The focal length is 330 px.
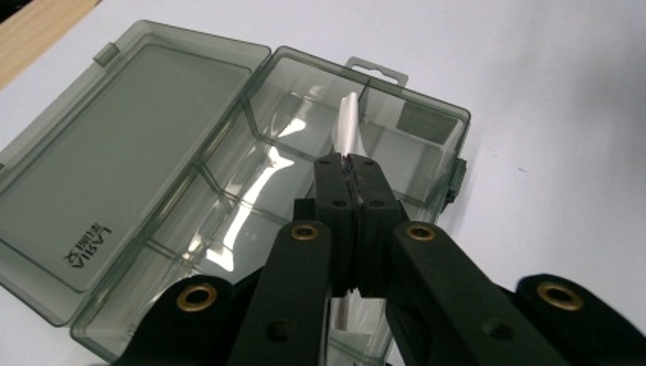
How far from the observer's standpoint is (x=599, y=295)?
0.188 metres

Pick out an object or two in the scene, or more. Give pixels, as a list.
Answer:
- packet (348, 127)

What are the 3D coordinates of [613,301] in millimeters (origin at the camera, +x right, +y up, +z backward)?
(166, -68, -187)

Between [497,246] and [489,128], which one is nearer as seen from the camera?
[497,246]

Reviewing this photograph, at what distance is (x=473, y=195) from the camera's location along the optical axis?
21.6 centimetres

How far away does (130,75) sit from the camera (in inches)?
9.97

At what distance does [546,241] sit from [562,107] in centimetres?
11.3

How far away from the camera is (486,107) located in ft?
0.813

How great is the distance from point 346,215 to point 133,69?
25.0 centimetres

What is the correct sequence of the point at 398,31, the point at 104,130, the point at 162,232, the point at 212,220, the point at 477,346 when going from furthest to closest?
the point at 398,31 > the point at 104,130 > the point at 212,220 > the point at 162,232 > the point at 477,346

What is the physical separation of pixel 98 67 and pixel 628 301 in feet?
1.274

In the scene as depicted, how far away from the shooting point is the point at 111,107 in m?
0.240

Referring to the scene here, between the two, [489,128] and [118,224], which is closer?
[118,224]

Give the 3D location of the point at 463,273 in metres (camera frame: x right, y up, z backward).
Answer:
(0.027, -0.017, -0.063)

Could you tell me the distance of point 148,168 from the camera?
21.8cm

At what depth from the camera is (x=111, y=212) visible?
0.203 metres

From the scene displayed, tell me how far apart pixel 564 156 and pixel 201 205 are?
0.248 m

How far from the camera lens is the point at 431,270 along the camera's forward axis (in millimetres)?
63
